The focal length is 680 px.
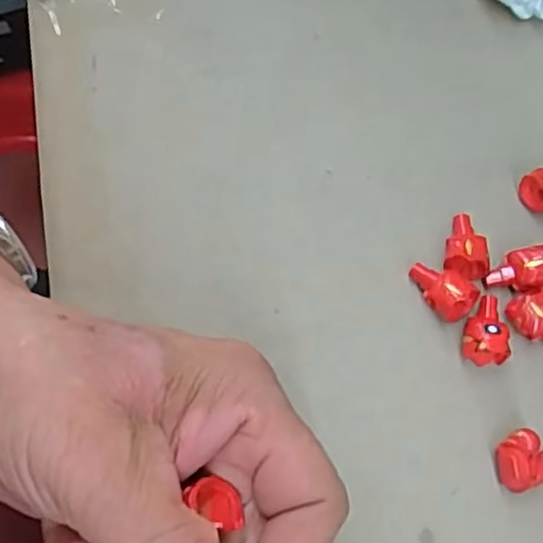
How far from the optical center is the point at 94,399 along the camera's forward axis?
0.17 meters

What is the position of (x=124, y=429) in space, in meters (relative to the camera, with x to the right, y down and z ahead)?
(-0.035, 0.038, 0.169)

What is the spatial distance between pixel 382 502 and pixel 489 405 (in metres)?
0.05

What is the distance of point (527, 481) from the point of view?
22.6cm

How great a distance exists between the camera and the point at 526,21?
30.1 cm

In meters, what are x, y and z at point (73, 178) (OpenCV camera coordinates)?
(-0.080, -0.038, 0.281)

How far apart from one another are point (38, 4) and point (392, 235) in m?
0.20

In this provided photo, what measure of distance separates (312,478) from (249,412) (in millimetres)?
24

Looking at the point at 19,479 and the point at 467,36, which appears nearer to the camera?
the point at 19,479

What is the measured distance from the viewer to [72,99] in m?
0.29

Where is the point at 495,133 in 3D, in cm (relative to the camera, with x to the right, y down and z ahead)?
(9.5, -5.9, 28.2)

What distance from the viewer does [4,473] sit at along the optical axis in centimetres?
17.1

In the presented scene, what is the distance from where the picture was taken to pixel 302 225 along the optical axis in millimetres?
272

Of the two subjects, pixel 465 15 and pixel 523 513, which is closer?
pixel 523 513

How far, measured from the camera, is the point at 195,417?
0.587 feet

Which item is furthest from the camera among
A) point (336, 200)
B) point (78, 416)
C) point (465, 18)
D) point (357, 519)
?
point (465, 18)

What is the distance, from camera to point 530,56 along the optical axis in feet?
0.98

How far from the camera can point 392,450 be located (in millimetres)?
236

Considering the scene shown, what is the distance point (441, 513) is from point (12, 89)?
1.685ft

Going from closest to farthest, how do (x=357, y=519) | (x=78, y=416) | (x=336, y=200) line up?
(x=78, y=416)
(x=357, y=519)
(x=336, y=200)

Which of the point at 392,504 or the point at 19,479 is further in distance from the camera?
the point at 392,504

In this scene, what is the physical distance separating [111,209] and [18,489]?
0.436ft

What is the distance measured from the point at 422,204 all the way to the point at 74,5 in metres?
0.18
